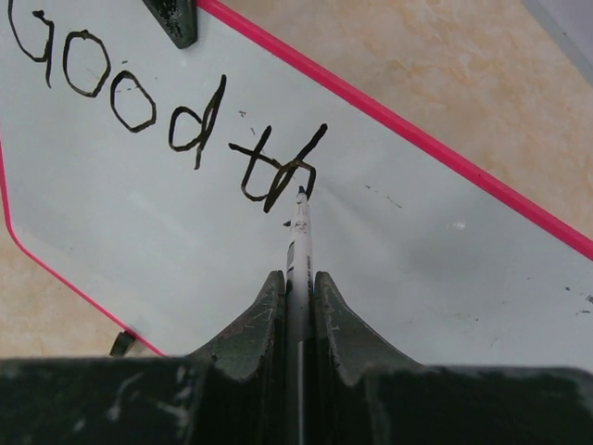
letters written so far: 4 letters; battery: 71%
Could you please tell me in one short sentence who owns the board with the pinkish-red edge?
The photo can't show who owns the board.
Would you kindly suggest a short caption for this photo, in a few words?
Robot gripper writing on a whiteboard
Find the distance between the marker at 300,232 and pixel 510,251. Tell me briefly.
About 9.5 cm, straight-line.
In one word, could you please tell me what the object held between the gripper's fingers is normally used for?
Writing
ok so pixel 16,171 and the marker at 300,232, which one is further away from the camera in this shot
Answer in a sentence.
That's pixel 16,171.
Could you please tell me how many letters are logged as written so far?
4 letters
I want to know how far pixel 510,251 is from the camera. Tell me briefly.
About 17.5 cm.
I want to know how far pixel 436,246 is from the camera. Answer in a sentence.
It's about 18.9 cm away.
